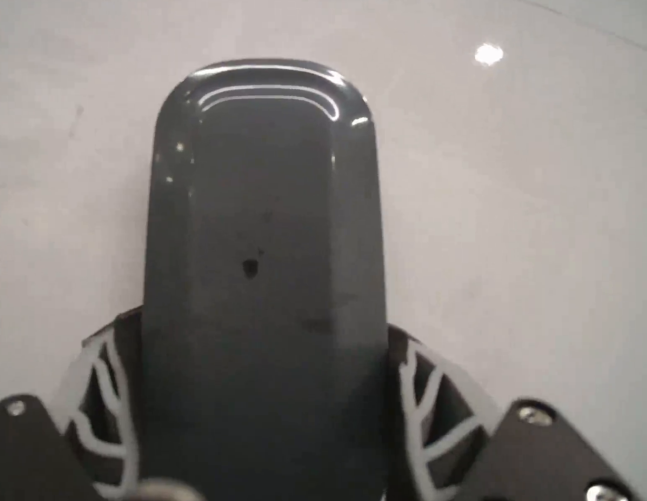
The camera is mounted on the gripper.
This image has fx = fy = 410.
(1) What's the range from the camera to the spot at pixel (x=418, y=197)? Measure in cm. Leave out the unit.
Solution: 13.2
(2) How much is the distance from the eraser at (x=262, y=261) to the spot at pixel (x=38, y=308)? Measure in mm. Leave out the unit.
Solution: 72
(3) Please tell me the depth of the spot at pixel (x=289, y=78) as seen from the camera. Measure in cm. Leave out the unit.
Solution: 10.6
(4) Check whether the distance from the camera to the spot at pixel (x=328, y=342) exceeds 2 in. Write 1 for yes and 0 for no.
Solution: 1
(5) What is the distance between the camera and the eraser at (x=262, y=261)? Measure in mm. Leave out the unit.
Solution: 100
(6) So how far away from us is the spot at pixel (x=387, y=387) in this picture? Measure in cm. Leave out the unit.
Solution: 10.5
